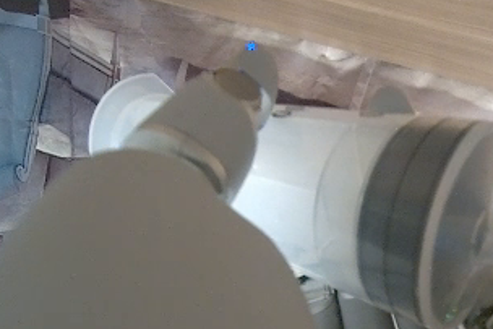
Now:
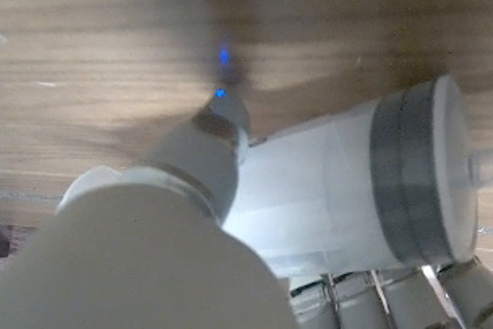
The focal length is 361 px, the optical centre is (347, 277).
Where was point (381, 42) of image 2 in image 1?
out of view
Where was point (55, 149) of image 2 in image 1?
out of view
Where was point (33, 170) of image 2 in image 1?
out of view
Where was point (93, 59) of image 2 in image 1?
out of view
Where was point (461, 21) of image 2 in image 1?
out of view
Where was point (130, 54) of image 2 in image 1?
out of view
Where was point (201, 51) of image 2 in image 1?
out of view
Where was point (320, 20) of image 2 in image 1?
out of view
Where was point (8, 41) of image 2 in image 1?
out of view
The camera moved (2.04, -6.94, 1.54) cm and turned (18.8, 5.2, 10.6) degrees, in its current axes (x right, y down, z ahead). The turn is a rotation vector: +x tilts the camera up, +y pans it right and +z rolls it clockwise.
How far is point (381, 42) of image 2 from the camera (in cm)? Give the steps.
Match in image 1: out of view, so can't triangulate
Estimated depth ≈ 9.3 cm
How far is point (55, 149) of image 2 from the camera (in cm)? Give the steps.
Match in image 1: out of view, so can't triangulate
Estimated depth ≈ 20.4 cm
